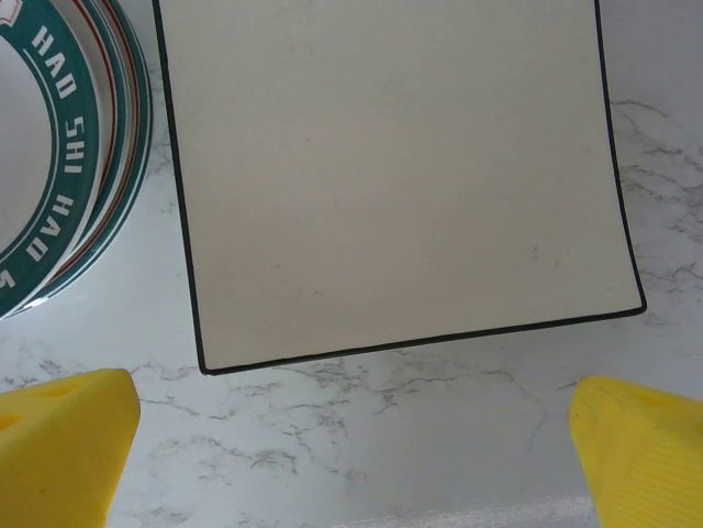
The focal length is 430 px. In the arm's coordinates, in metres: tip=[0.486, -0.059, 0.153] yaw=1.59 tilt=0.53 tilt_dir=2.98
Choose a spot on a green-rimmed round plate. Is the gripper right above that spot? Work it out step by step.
Green-rimmed round plate: at (49, 125)
Where the gripper would land: (331, 327)
Offset right in the image ≈ -0.126 m
Offset up in the image ≈ 0.090 m
Image right, in the arm's axes = (cos(yaw), sin(yaw)) = (cos(1.59), sin(1.59)) = (-0.019, 1.000)
Image up, in the arm's axes = (-sin(yaw), cos(yaw)) = (-1.000, -0.019)
Move = offset right × image right + offset up × image up = -0.126 × (-0.019, 1.000) + 0.090 × (-1.000, -0.019) = (-0.088, -0.128) m
Goal = tip + move = (0.486, -0.059) + (-0.088, -0.128) = (0.398, -0.187) m
Distance to move = √((-0.088)² + (-0.128)²) = 0.155 m
Lined up (within 0.02 m)? 0.155 ≥ 0.02, so no
